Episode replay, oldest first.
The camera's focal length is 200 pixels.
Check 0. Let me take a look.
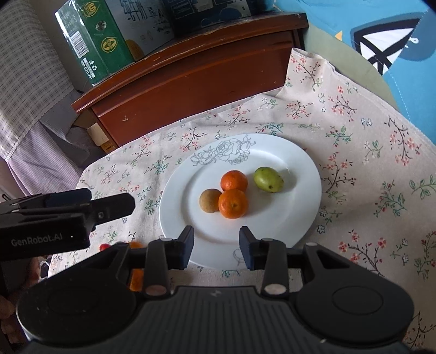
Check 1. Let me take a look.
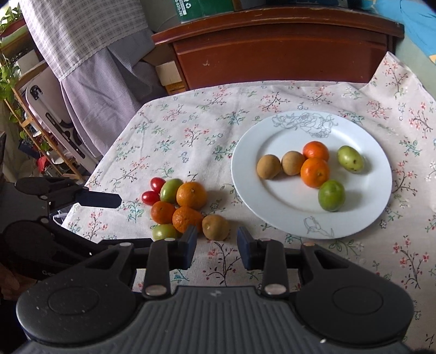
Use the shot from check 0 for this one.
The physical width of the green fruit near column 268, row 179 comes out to 37 millimeters.
